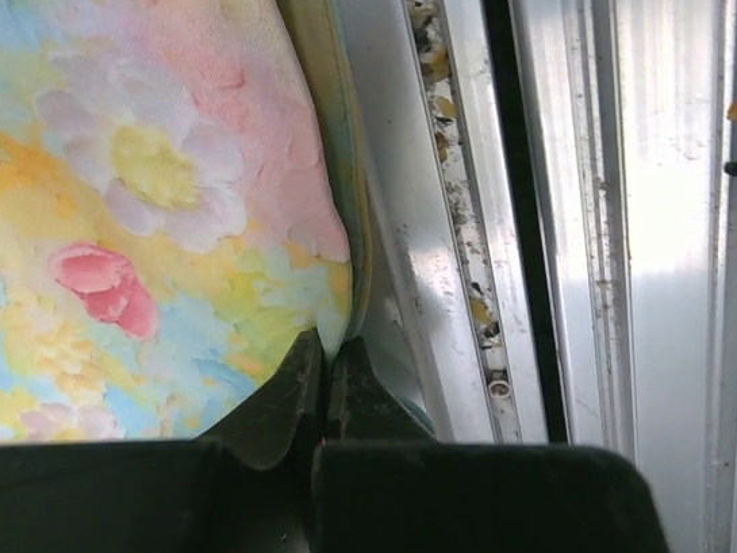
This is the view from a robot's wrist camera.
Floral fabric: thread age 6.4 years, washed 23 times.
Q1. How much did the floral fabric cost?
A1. Can't tell from the photo.

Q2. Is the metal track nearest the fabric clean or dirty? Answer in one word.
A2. Dirty

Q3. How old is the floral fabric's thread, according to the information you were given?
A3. 6.4 years

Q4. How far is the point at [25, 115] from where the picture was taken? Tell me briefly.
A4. Somewhere near 5.6 inches.

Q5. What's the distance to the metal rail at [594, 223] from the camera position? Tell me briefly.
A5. Maybe 5.5 inches.

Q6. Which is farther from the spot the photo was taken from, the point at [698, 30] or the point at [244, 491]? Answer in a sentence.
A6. The point at [698, 30] is more distant.

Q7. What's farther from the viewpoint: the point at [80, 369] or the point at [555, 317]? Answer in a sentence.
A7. I think the point at [80, 369].

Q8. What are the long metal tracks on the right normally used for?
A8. They normally guide something that slides along them, such as a door or window.

